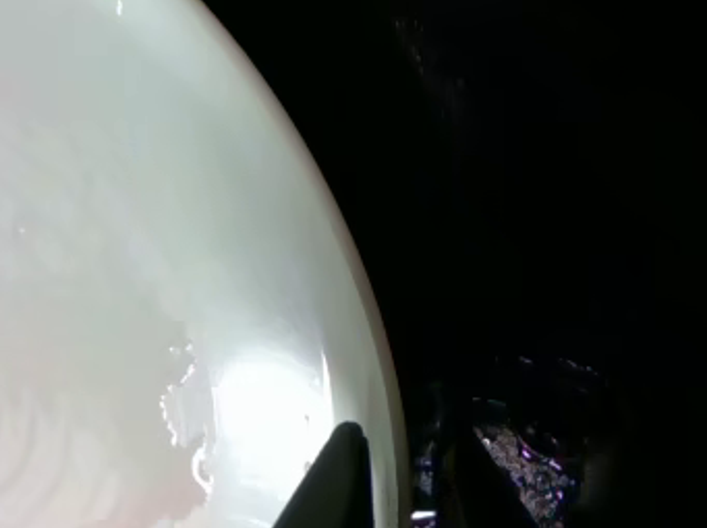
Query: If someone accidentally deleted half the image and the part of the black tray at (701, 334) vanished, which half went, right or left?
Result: Right
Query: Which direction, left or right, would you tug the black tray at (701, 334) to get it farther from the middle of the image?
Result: Right
